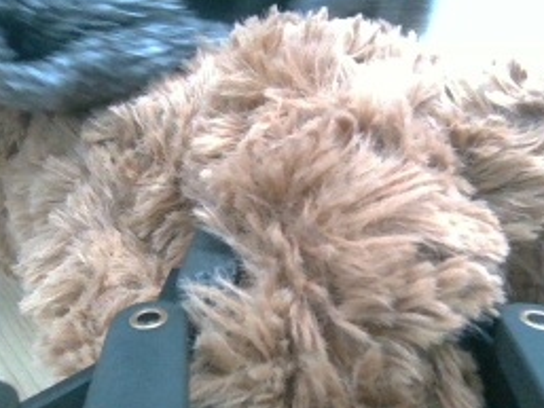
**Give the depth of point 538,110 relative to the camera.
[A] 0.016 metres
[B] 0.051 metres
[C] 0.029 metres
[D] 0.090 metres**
[D] 0.090 metres

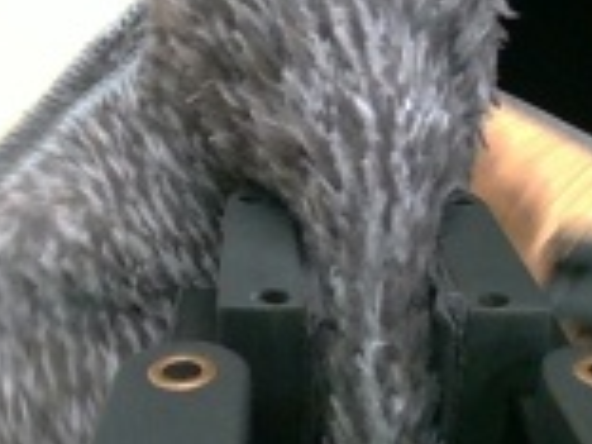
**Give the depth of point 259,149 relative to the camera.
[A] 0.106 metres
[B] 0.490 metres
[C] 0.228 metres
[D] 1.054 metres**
[A] 0.106 metres

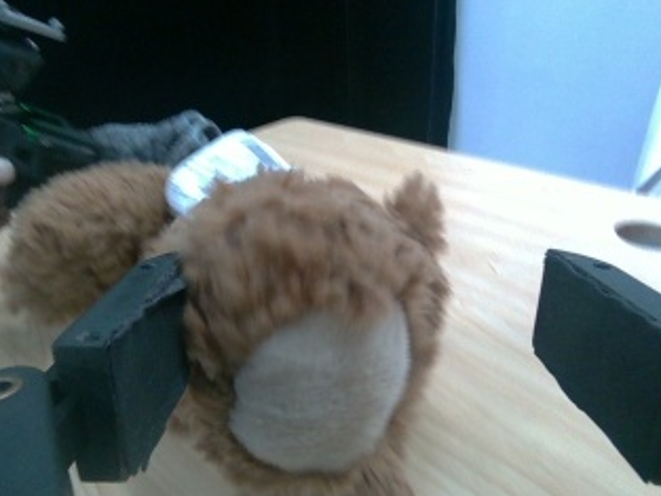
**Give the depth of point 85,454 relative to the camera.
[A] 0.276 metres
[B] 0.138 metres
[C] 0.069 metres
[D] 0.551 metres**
[C] 0.069 metres

